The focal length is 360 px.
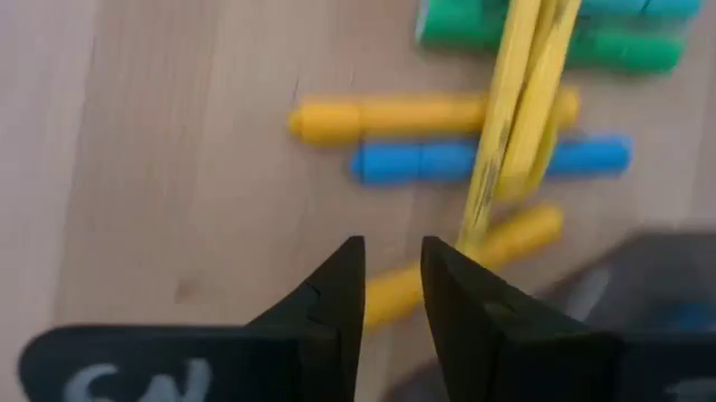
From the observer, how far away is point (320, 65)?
0.154 metres

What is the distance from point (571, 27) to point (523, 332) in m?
0.141

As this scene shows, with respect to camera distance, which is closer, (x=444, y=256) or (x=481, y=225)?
(x=444, y=256)

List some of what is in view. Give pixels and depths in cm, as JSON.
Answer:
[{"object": "yellow marker", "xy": [502, 251], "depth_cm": 15.5}]

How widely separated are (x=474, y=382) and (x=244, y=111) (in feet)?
0.419

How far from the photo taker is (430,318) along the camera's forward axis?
0.096 metres

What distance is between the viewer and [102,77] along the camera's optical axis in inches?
5.61

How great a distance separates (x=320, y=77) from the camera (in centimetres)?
15.4

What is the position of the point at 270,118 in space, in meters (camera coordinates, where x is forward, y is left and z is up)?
(0.151, 0.035, 0.035)

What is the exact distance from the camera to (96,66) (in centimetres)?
14.2

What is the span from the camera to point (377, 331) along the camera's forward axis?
15.6 centimetres

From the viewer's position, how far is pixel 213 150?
0.148 metres

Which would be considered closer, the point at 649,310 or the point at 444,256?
the point at 444,256

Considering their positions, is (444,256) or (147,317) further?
(147,317)

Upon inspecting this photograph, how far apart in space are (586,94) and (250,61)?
0.507ft

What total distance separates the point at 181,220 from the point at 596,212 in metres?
0.186

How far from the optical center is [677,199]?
178 mm

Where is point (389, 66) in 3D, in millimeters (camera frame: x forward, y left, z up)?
(158, -15, 59)
